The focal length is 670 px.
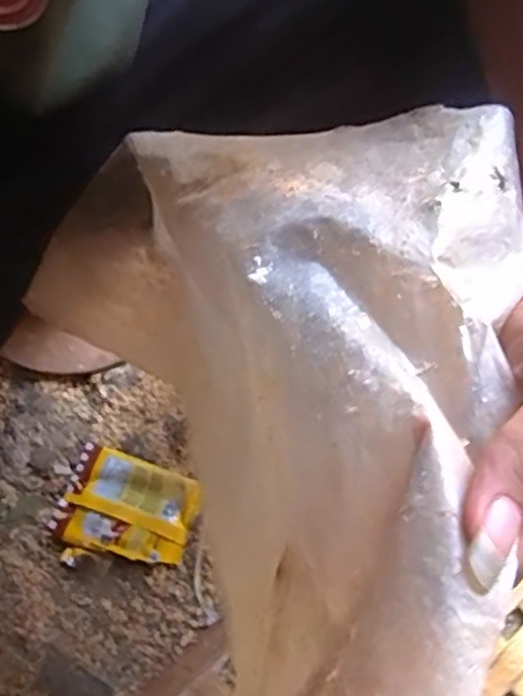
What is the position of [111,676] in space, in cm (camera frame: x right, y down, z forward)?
(-14.6, 32.1, 64.3)

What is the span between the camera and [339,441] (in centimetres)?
20.6

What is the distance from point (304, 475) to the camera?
220 mm

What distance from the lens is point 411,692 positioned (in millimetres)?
152

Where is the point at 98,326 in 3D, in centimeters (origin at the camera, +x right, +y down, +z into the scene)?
(-11.1, -1.4, 46.7)

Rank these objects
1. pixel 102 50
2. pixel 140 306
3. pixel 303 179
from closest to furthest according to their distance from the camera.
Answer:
pixel 303 179 → pixel 102 50 → pixel 140 306

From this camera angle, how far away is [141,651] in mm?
650

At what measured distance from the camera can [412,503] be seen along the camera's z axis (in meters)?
0.180

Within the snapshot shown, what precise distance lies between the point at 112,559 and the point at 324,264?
1.743 ft

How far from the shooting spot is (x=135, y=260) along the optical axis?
1.394 feet

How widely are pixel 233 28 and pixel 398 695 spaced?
1.202 ft

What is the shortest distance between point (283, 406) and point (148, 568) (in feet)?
1.658

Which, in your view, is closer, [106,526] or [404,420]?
[404,420]

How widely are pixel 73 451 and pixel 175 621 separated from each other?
0.701ft

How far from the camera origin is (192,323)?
399mm

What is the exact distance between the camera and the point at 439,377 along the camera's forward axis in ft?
0.698

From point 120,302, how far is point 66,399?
0.341 metres

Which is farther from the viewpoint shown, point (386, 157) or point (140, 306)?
point (140, 306)

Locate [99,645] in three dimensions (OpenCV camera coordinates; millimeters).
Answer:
(-160, 296, 654)

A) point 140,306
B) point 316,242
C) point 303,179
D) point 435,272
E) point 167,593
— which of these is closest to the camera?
point 435,272

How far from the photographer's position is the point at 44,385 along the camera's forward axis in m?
0.765

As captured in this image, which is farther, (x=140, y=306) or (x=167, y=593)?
(x=167, y=593)

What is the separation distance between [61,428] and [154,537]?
0.544 feet
